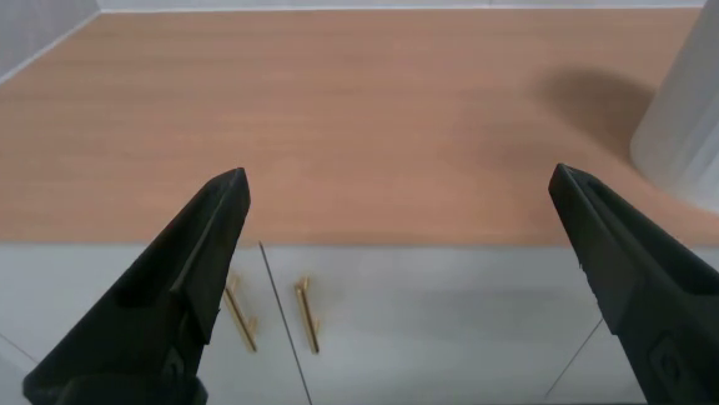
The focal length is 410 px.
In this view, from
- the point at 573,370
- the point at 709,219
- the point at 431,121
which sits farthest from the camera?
the point at 573,370

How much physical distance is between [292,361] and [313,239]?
1.100 ft

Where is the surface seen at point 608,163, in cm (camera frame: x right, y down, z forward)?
(28.7, -4.6, 45.0)

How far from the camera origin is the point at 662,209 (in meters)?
0.40

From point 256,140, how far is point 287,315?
0.22m

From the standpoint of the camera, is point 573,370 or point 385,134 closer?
point 385,134

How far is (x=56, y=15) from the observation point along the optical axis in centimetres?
74.1

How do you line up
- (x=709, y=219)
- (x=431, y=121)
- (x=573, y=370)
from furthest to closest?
(x=573, y=370) → (x=431, y=121) → (x=709, y=219)

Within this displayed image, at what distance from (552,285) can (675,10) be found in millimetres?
736

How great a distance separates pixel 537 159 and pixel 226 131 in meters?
0.38

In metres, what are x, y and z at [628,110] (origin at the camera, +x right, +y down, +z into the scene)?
(0.368, -0.125, 0.530)

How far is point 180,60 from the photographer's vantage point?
2.166 ft

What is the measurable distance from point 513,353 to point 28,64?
89.3 cm

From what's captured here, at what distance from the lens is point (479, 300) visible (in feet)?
1.54

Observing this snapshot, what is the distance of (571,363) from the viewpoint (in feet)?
2.08

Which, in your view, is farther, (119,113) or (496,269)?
(119,113)

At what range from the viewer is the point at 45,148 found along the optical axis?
49.9cm

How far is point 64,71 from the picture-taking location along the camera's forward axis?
64.2 cm

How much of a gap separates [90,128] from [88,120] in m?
0.02

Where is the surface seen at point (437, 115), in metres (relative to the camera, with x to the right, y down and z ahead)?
(0.104, -0.115, 0.528)

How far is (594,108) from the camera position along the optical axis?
53.7 centimetres

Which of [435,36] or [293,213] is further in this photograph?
[435,36]

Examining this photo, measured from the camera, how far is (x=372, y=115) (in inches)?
20.87
